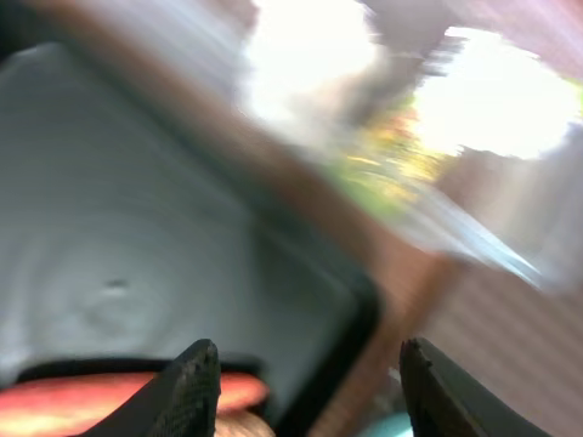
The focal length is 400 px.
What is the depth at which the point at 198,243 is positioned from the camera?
0.241 metres

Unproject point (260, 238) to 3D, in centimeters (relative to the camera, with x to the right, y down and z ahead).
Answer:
(-1.9, 1.3, 24.9)

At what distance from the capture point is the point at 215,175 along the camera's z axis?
0.245 meters

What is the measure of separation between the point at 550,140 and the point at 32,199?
0.288 meters

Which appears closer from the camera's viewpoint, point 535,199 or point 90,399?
point 90,399

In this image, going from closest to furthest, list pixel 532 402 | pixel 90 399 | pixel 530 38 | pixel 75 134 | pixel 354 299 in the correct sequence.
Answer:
1. pixel 90 399
2. pixel 75 134
3. pixel 354 299
4. pixel 532 402
5. pixel 530 38

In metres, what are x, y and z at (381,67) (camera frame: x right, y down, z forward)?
(0.064, -0.106, 0.274)

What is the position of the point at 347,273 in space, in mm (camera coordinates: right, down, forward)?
(38, 37, 264)

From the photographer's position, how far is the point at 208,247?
242 millimetres

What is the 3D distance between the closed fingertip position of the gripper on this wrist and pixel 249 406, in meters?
0.161

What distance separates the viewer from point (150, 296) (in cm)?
23.2

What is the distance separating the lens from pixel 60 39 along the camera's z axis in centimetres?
23.2

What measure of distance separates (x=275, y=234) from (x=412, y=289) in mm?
105

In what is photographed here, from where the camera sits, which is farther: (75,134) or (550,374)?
(550,374)

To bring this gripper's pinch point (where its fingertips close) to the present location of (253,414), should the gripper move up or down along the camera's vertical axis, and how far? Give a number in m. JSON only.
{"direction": "down", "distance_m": 0.079}

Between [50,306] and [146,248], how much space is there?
5.8cm

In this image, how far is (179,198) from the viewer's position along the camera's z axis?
0.788 feet

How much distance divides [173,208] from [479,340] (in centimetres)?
23.3

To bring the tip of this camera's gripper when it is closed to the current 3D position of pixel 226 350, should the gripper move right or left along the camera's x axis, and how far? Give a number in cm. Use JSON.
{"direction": "left", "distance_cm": 4.3}

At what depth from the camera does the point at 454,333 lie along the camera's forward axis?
27.7cm

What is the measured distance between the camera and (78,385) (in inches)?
8.15

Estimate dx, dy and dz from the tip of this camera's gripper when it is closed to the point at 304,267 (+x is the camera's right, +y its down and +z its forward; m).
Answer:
(0.005, -0.002, 0.159)

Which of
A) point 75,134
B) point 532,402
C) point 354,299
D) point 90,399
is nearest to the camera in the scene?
point 90,399

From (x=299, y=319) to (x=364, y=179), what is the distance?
10.1cm

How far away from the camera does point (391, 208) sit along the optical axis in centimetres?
26.4

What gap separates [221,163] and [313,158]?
0.061m

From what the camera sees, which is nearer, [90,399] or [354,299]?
[90,399]
